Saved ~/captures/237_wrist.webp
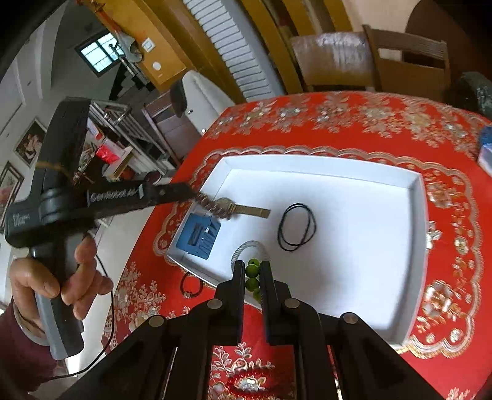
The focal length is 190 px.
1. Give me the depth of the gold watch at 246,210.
29.6 cm
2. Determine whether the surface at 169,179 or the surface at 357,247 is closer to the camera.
The surface at 357,247
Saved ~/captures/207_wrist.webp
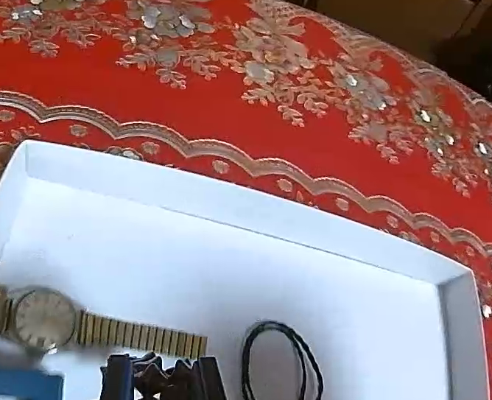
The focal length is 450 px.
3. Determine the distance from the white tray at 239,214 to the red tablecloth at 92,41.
19.0 cm
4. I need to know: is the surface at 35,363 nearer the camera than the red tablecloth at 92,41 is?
Yes
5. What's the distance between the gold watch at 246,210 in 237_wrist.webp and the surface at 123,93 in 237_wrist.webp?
406.8 cm
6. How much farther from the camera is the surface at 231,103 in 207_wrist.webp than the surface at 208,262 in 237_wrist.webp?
8.1 cm
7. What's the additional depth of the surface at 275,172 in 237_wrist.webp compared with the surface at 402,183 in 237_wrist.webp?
11.8 cm
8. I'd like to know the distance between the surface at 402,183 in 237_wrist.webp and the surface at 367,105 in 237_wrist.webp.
24.4 cm
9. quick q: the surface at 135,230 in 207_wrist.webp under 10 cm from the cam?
No
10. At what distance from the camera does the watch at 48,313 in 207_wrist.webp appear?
20.7 cm
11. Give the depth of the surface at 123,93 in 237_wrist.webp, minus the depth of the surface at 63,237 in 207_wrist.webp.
224.6 cm
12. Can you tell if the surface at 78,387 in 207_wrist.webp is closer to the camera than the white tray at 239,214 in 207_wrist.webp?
Yes
